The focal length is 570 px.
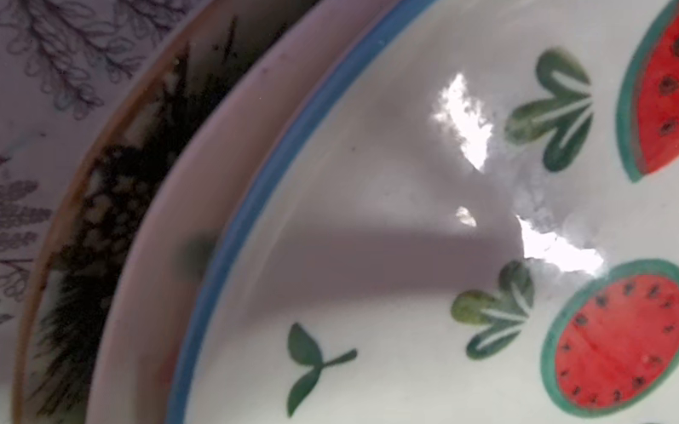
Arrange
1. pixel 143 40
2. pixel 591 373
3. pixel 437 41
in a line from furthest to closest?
pixel 591 373 → pixel 143 40 → pixel 437 41

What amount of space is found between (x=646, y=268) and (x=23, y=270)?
0.419 feet

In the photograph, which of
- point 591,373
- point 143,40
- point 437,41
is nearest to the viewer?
point 437,41

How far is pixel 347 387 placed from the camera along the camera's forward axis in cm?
11.5

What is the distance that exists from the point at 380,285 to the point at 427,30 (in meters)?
0.046

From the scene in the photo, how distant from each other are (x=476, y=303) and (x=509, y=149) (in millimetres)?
33

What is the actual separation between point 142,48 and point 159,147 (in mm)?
25

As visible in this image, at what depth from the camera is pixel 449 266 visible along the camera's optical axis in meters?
0.112

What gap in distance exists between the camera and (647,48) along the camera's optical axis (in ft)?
0.315

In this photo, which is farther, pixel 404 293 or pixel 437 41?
pixel 404 293

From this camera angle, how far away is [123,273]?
0.088 meters

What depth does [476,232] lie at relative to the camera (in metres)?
0.110

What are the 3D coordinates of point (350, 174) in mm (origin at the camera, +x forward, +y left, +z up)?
(93, -3, 6)

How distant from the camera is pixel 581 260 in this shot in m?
0.120

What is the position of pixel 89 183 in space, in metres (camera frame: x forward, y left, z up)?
(0.089, 0.034, 0.004)

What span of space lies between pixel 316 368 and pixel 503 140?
0.052 metres

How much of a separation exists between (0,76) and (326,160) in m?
0.055

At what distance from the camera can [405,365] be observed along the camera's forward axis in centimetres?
11.9

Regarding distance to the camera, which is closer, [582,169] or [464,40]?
[464,40]

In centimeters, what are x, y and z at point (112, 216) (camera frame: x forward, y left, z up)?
(9.3, 3.2, 0.0)

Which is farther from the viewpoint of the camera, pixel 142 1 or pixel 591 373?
pixel 591 373

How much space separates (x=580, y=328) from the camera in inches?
5.03

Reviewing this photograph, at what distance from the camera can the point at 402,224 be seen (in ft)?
0.336
